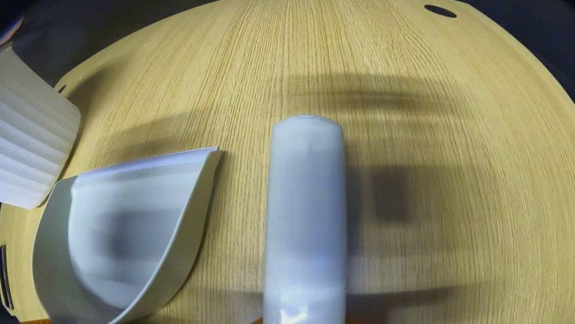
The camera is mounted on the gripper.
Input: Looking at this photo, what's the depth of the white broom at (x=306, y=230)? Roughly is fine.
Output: ~4 in
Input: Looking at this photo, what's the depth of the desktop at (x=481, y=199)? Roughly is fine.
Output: ~5 in
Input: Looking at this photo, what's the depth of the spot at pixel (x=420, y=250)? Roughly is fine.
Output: ~5 in
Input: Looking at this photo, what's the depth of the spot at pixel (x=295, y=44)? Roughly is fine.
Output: ~10 in
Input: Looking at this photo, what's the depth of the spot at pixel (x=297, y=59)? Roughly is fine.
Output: ~9 in
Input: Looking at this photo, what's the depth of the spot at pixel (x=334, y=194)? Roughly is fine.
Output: ~4 in
